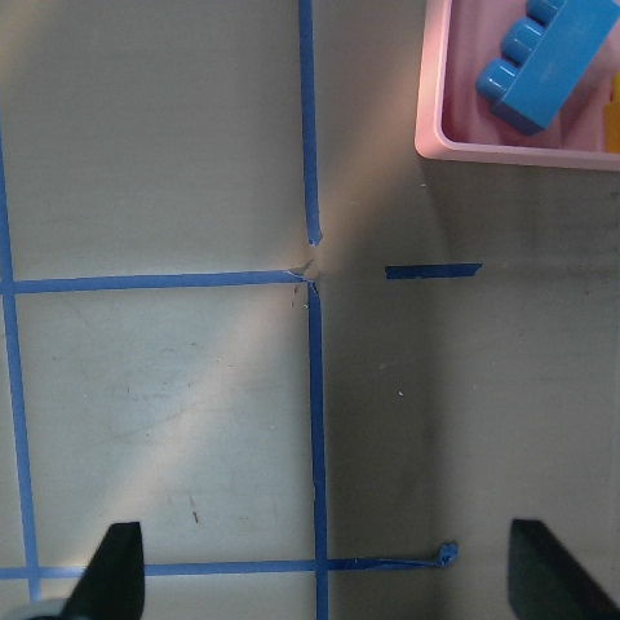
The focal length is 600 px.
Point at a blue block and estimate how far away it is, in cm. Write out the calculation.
Position in the image: (550, 48)
Edges: (509, 29), (582, 76)
Size in pixels = √((582 - 509)² + (76 - 29)²) = 87 px
Actual size ≈ 6.0 cm
Distance from the camera = focal length · actual size / size in pixels = 600 · 6.0 / 87 = 41.4 cm
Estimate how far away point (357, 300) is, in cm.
47.0
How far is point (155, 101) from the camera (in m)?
0.454
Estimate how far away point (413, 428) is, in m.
0.481
